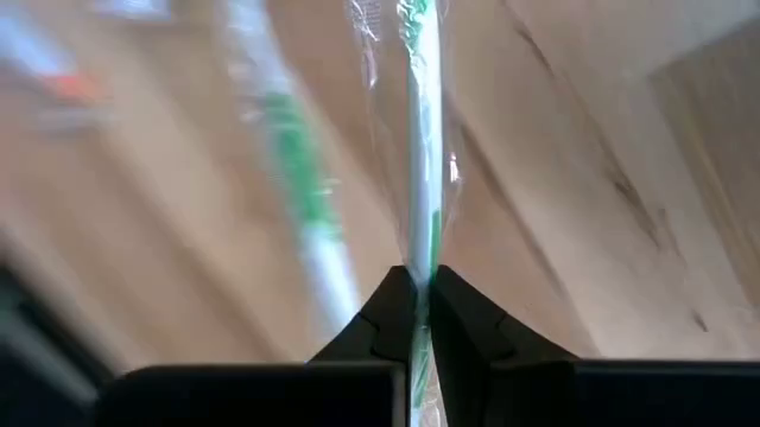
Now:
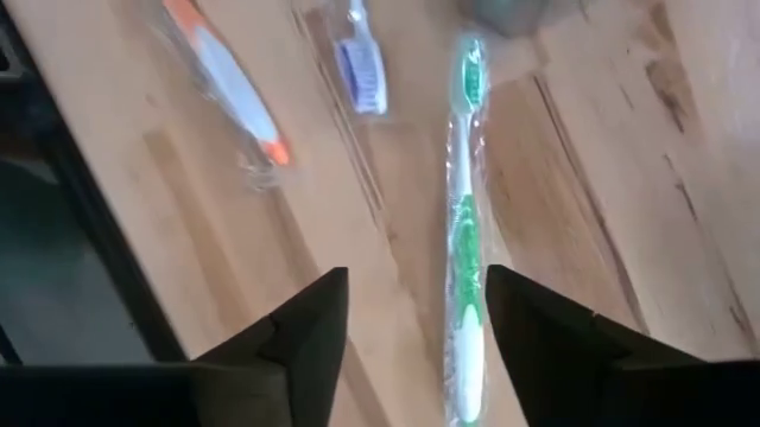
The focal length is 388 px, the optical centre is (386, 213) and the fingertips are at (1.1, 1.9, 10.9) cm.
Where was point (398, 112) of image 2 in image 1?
[181, 12]
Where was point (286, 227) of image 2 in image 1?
[118, 167]
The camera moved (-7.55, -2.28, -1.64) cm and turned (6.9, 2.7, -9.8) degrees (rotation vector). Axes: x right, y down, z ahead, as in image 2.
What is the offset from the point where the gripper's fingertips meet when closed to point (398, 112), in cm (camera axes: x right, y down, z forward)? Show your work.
Same point in image 1: (181, 12)
Lens distortion: small
With the camera's turn undone = (181, 12) rotated by (-6.9, -2.7, 9.8) degrees = (202, 32)
Shift in x = 202 - 398 = -196 px
Pixels from centre = 202 - 386 = -184 px
Depth = (focal length * move right - pixels from centre * move ahead) / shift = (388 * (-7.55) - (-184) * (-1.64)) / (-196) = (-2929.4 - 301.76) / (-196) = -3231.16 / (-196) = 16.5 cm
Right of the camera = (x - centre x) * depth / focal length = (398 - 386) * 16.5 / 388 = 0.5 cm
Down from the camera = (y - centre y) * depth / focal length = (112 - 213) * 16.5 / 388 = -4.3 cm
Offset = (right, down, depth) - fingertips = (0.5, -4.3, 16.5) - (1.1, 1.9, 10.9) = (-0.6, -6.2, 5.6) cm
Between the fingers? no
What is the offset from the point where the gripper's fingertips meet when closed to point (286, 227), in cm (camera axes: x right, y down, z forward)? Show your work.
Same point in image 1: (118, 167)
Lens distortion: small
With the camera's turn undone = (118, 167) rotated by (-6.9, -2.7, 9.8) degrees = (102, 166)
Shift in x = 102 - 286 = -184 px
Pixels from centre = 102 - 386 = -284 px
Depth = (focal length * move right - pixels from centre * move ahead) / shift = (388 * (-7.55) - (-284) * (-1.64)) / (-184) = (-2929.4 - 465.76) / (-184) = -3395.16 / (-184) = 18.5 cm
Right of the camera = (x - centre x) * depth / focal length = (286 - 386) * 18.5 / 388 = -4.8 cm
Down from the camera = (y - centre y) * depth / focal length = (227 - 213) * 18.5 / 388 = 0.7 cm
Offset = (right, down, depth) - fingertips = (-4.8, 0.7, 18.5) - (1.1, 1.9, 10.9) = (-5.9, -1.2, 7.6) cm
Between the fingers? no
